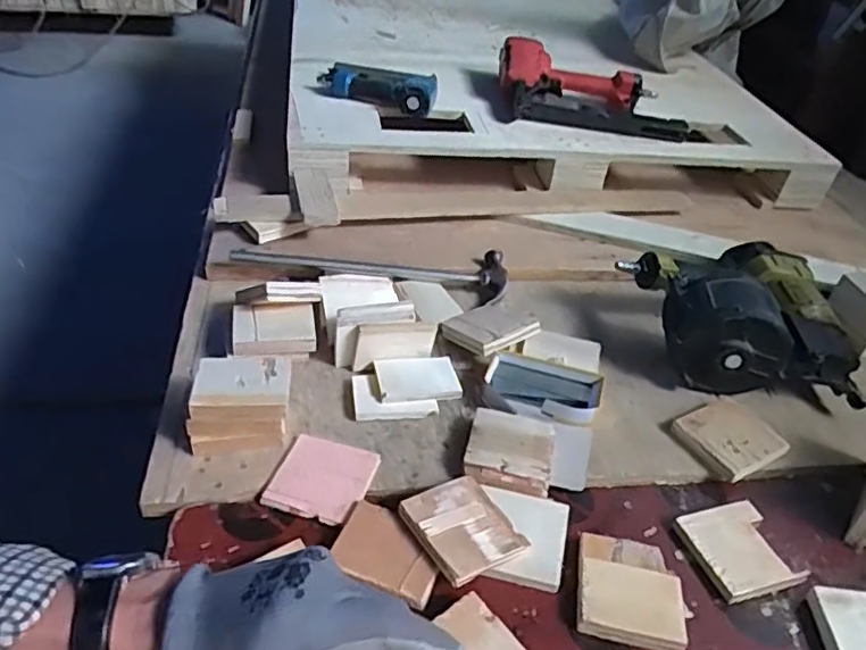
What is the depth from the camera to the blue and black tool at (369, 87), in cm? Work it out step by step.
Edges: (316, 80), (436, 96)
Actual size across the line of sight: about 20.1 cm
Apparent size = sqrt((436 - 316)^2 + (96 - 80)^2) = 121 px
Focal length: about 680 px
Distance = focal length * actual size / apparent size = 680 * 20.1 / 121 = 113.0 cm
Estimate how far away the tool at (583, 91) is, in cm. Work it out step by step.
Edges: (505, 94), (688, 123)
Actual size across the line of sight: about 32.0 cm
Apparent size = sqrt((688 - 505)^2 + (123 - 94)^2) = 185 px
Distance = focal length * actual size / apparent size = 680 * 32.0 / 185 = 117.6 cm
